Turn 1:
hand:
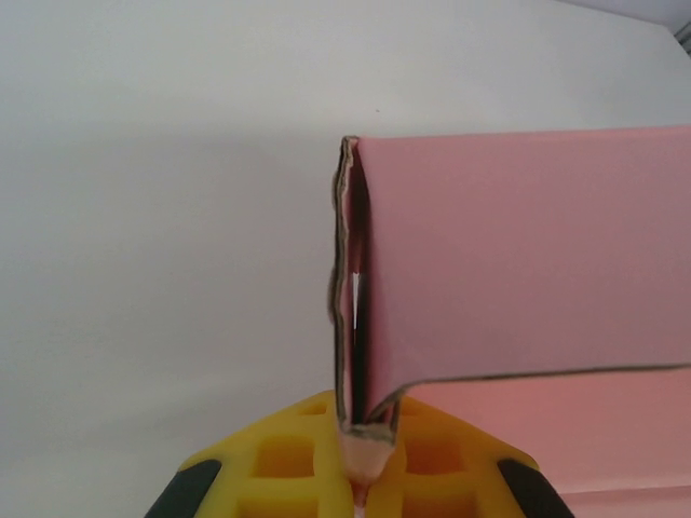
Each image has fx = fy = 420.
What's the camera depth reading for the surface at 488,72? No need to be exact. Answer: About 42 cm.
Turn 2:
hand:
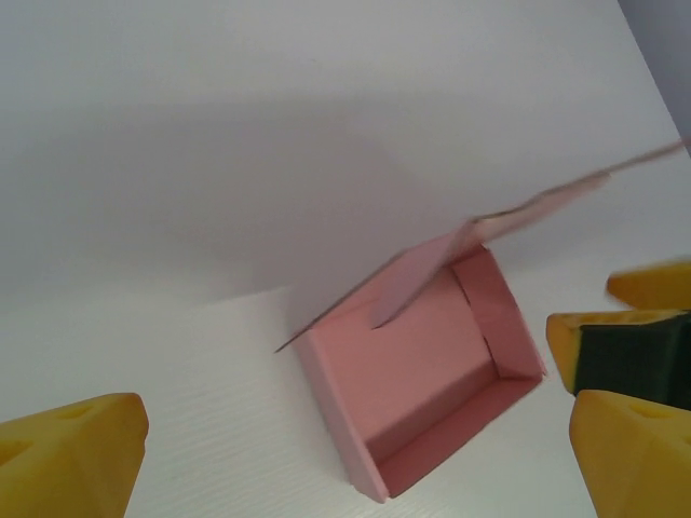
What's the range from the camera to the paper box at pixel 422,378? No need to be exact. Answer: About 30 cm.
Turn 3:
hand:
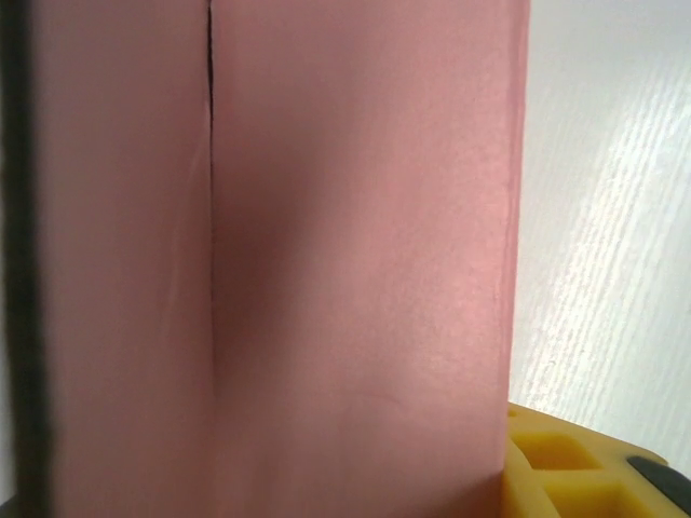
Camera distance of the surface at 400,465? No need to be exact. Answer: About 6 cm.
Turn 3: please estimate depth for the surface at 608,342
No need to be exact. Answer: About 17 cm.
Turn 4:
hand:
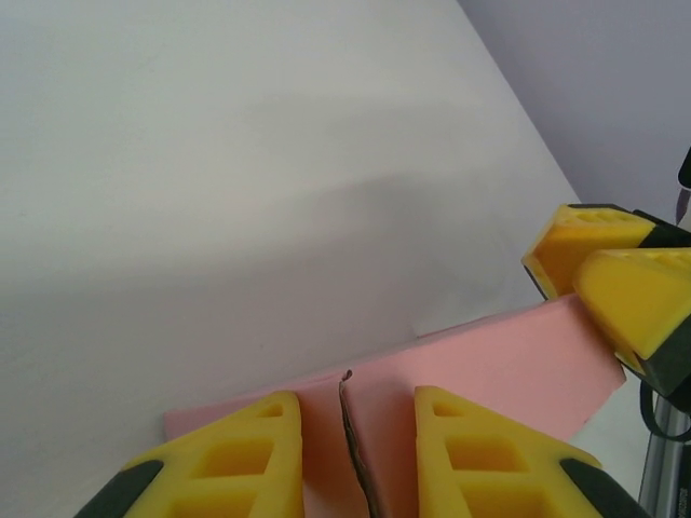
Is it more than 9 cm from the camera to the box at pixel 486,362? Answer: Yes.
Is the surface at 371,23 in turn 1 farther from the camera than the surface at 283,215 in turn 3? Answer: Yes.
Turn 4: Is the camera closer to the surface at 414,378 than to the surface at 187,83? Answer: Yes.
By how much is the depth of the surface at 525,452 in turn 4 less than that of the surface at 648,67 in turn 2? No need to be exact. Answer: 56 cm.
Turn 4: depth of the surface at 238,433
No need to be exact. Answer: About 7 cm.
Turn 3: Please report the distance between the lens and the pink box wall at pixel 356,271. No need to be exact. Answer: About 6 cm.
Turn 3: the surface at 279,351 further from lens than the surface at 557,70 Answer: No.
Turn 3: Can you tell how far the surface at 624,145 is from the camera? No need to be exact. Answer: About 17 cm.
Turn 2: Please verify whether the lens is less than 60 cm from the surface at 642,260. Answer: Yes.
